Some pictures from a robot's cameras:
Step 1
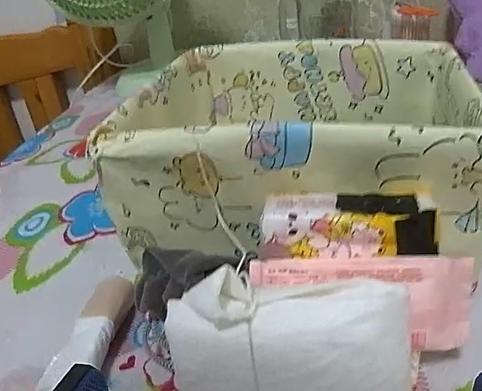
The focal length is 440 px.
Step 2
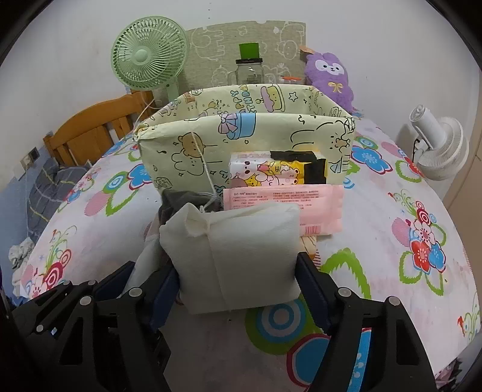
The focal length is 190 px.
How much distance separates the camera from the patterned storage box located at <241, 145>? 0.141 meters
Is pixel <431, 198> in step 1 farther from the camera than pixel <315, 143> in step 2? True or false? true
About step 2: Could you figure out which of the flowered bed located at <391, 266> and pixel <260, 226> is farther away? the flowered bed located at <391, 266>
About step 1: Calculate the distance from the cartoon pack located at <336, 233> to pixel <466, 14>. 0.473 meters
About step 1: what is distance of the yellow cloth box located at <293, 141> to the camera 0.181 meters
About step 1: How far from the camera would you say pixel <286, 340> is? 0.139 meters
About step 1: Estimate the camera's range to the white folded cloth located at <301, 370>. 0.139 meters
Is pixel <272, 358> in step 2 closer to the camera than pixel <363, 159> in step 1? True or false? true
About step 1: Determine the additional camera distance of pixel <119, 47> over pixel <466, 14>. 0.255 meters
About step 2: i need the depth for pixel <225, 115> 0.125 meters
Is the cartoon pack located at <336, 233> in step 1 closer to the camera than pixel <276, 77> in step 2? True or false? true
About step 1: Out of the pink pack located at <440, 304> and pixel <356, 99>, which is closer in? the pink pack located at <440, 304>
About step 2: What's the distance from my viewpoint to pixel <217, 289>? 0.104 meters
